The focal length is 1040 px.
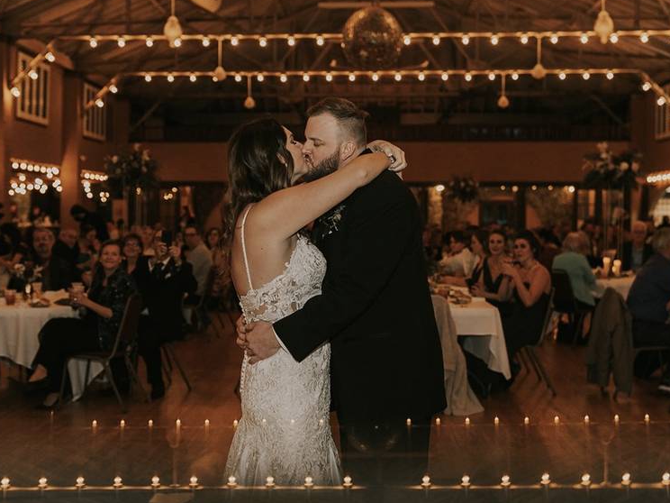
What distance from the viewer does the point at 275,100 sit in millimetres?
29678

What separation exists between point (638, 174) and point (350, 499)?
43.7 feet

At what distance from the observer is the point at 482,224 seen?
27425mm

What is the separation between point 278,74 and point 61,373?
12.4 metres

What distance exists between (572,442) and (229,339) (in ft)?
31.7

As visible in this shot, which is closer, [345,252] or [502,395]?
[345,252]

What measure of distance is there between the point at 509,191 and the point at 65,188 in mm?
11771

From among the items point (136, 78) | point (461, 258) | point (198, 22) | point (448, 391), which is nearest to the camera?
point (448, 391)

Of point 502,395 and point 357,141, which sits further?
point 502,395

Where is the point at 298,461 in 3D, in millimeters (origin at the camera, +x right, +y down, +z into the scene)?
(-92, 532, 2634)

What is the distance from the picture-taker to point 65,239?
1103 centimetres

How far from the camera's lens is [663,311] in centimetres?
805

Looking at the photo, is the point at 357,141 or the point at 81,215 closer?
the point at 357,141

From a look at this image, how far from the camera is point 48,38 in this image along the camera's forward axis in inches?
675

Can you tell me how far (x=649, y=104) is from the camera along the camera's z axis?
2584 centimetres

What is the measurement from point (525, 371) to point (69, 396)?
4016 millimetres

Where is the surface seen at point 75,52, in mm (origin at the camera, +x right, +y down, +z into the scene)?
(-5348, -4087, 21376)

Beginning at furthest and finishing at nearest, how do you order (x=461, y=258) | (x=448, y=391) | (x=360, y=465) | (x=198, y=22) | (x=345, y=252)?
1. (x=198, y=22)
2. (x=461, y=258)
3. (x=448, y=391)
4. (x=345, y=252)
5. (x=360, y=465)

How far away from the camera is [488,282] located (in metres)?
8.84

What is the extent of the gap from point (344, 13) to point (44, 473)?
72.8 ft

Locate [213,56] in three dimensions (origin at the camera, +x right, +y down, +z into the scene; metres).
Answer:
(-2.73, -4.39, 23.41)

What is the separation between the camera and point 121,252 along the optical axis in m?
8.89

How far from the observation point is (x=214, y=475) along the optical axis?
2.11 metres
